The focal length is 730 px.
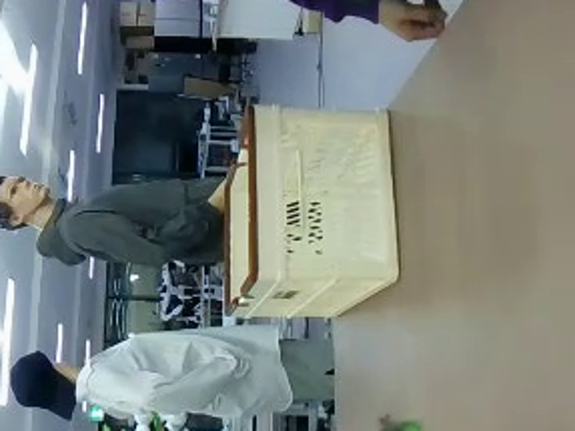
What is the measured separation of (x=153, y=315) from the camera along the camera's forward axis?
523.9cm

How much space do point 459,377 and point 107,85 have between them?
4786mm

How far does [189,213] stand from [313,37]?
2354 millimetres

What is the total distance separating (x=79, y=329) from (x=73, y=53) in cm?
199.0

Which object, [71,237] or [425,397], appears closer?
[425,397]

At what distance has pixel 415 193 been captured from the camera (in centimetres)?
93.8

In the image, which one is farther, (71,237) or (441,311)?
(71,237)

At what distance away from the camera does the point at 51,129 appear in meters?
4.781

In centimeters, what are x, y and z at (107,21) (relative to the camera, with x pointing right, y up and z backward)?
(-130.1, 144.8, -513.2)

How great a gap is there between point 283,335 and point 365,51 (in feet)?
5.377

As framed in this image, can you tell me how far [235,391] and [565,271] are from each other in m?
1.525

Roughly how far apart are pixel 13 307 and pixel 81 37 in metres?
1.979

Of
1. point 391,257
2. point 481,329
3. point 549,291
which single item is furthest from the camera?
point 391,257

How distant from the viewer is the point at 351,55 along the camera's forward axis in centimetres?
352.5

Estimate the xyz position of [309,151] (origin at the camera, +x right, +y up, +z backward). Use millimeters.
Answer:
(31, 89, -1008)

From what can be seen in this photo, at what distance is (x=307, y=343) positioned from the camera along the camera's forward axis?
208.2 centimetres

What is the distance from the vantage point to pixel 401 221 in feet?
3.255

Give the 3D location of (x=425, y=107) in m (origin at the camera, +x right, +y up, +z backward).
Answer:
(0.175, 0.135, -0.898)

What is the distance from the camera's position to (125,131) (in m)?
5.189

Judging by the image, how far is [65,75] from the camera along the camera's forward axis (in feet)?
16.001

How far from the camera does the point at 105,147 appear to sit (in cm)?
516.2

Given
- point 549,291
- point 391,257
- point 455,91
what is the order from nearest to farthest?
point 549,291 → point 455,91 → point 391,257

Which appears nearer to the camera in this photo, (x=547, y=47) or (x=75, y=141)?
(x=547, y=47)
